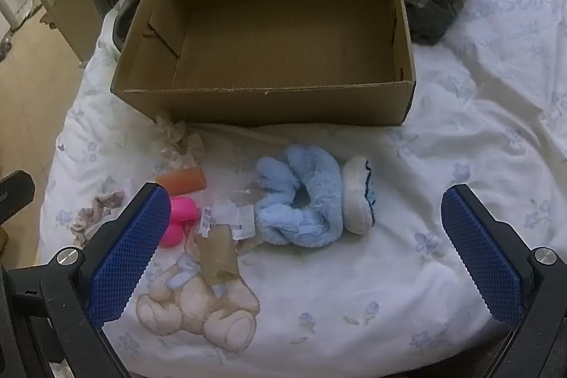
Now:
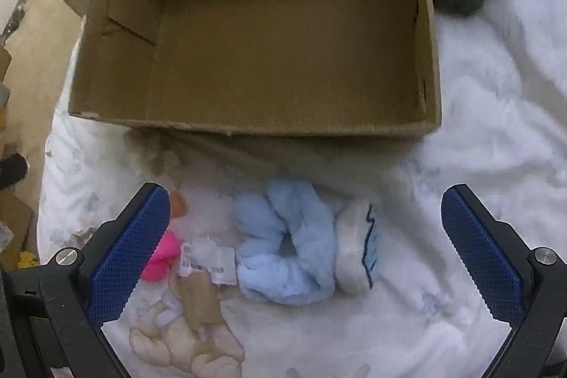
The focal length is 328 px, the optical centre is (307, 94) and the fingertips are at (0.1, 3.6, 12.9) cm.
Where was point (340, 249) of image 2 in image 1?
[347, 188]
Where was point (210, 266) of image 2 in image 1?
[230, 223]
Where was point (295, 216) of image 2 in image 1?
[308, 168]
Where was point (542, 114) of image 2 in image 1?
[495, 105]
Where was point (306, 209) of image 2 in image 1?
[318, 160]
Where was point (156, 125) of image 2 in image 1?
[190, 101]
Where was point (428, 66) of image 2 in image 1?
[405, 59]
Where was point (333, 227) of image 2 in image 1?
[339, 173]
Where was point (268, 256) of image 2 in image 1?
[284, 205]
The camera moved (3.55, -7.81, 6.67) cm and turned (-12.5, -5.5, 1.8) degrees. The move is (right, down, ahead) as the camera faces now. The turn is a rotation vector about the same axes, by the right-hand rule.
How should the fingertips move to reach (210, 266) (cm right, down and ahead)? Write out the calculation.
Same point in image 1: (230, 223)
Lens distortion: too large to triangulate
Estimated depth ≈ 21.6 cm
Right of the camera ≈ -7.3 cm
Down from the camera ≈ 13.0 cm
From the fingertips = (right, down, depth) - fingertips = (-7.3, 13.0, 21.6) - (0.1, 3.6, 12.9) = (-7.4, 9.4, 8.7) cm
Between the fingers? no
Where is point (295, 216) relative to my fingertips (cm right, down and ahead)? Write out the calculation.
Same point in image 1: (308, 168)
Lens distortion: small
Without the rotation = (308, 168) rotated by (12.5, 5.5, -1.8) degrees = (340, 95)
Disparity in y = 95 - 216 = -121 px
Pixels from centre = 95 - 94 = 1 px
Depth = (focal length · move down - pixels from centre · move ahead) / disparity = (328 · (-7.81) - 1 · 6.67) / (-121) = (-2561.68 - 6.67) / (-121) = -2568.35 / (-121) = 21.2 cm
Right of the camera ≈ -0.8 cm
Down from the camera ≈ 8.3 cm
From the fingertips = (right, down, depth) - fingertips = (-0.8, 8.3, 21.2) - (0.1, 3.6, 12.9) = (-0.9, 4.7, 8.3) cm
Between the fingers? no
